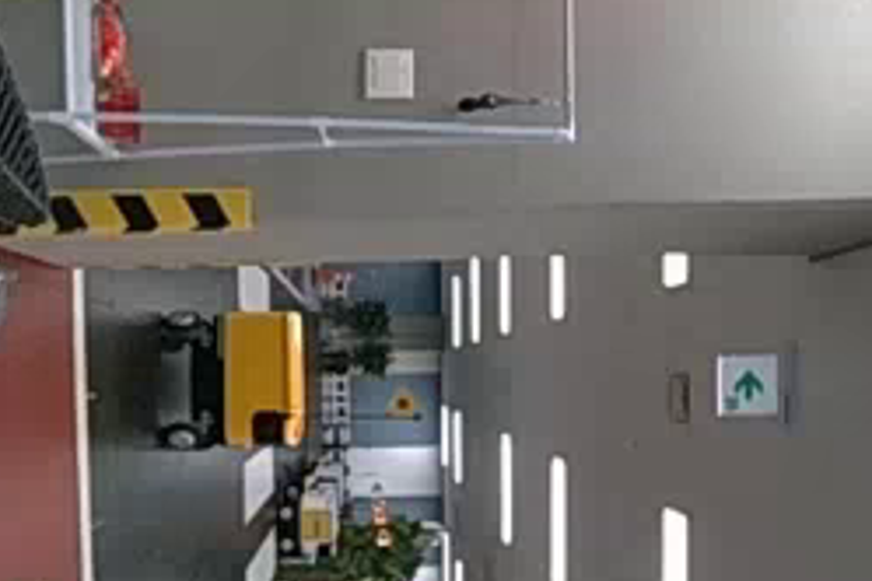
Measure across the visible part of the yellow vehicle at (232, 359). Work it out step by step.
True span ≈ 70.8 cm
Endpoints: (232, 313), (232, 446)
Apparent span = 446 − 313 = 133 px
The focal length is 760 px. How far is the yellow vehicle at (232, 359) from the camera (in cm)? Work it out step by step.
Distance from the camera = focal length × true span ÷ apparent span = 760 × 70.8 ÷ 133 = 404.6 cm
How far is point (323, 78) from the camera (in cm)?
193.4
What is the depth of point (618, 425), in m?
4.860
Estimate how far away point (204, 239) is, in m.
2.247
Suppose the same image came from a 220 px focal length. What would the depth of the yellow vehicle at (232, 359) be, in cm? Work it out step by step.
Distance from the camera = focal length × true span ÷ apparent span = 220 × 70.8 ÷ 133 = 117.1 cm
